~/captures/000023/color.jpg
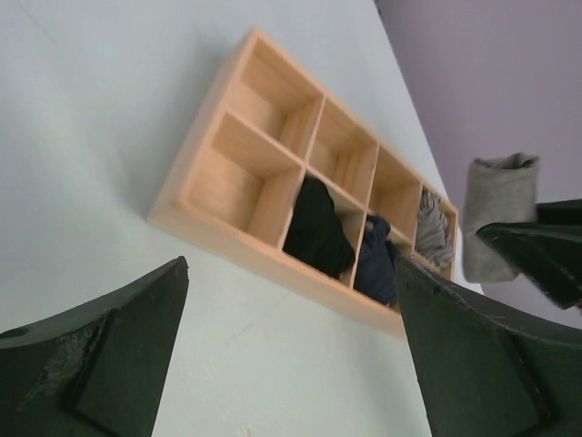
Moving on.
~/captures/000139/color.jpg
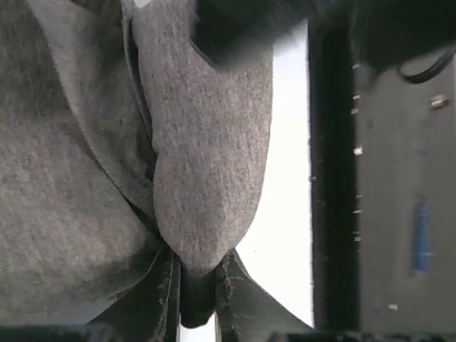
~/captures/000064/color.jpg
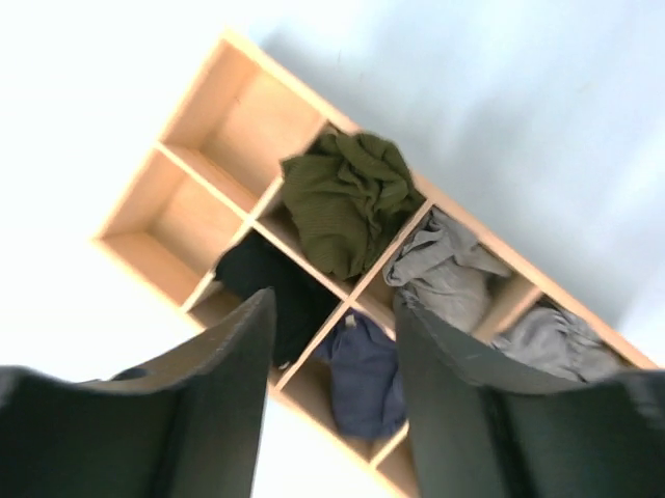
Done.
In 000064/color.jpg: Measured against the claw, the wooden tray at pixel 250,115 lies left.
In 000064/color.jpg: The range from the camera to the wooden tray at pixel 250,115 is 30 centimetres.
